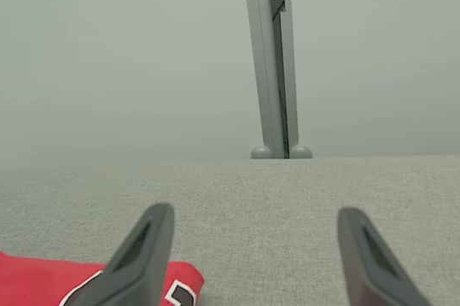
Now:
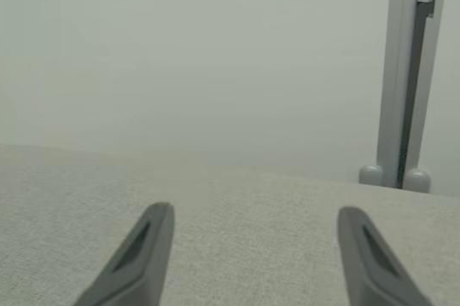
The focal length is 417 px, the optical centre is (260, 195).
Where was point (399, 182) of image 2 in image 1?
[288, 160]
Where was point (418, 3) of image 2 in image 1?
[271, 0]
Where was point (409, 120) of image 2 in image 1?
[285, 104]
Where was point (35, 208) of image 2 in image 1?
out of view
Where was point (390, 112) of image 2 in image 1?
[267, 99]
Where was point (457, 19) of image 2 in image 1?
[305, 11]
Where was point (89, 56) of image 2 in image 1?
out of view
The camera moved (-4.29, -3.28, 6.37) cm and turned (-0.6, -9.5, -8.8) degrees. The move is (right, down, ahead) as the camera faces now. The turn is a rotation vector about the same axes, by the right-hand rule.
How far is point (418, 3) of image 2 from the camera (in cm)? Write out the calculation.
Match in image 1: (271, 0)
Lens distortion: small
With the camera's turn undone = (271, 0) rotated by (0.6, 9.5, 8.8) degrees = (372, -1)
Shift in x = 372 − 418 = -46 px
Pixels from centre = 372 − 260 = 112 px
Depth = (focal length × move right − pixels from centre × move ahead) / shift = (417 × (-4.29) − 112 × 6.37) / (-46) = (-1788.93 − 713.44) / (-46) = -2502.37 / (-46) = 54.4 cm
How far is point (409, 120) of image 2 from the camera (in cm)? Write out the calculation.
Match in image 1: (285, 104)
Lens distortion: small
With the camera's turn undone = (285, 104) rotated by (0.6, 9.5, 8.8) degrees = (370, 107)
Shift in x = 370 − 409 = -39 px
Pixels from centre = 370 − 260 = 110 px
Depth = (focal length × move right − pixels from centre × move ahead) / shift = (417 × (-4.29) − 110 × 6.37) / (-39) = (-1788.93 − 700.7) / (-39) = -2489.63 / (-39) = 63.8 cm
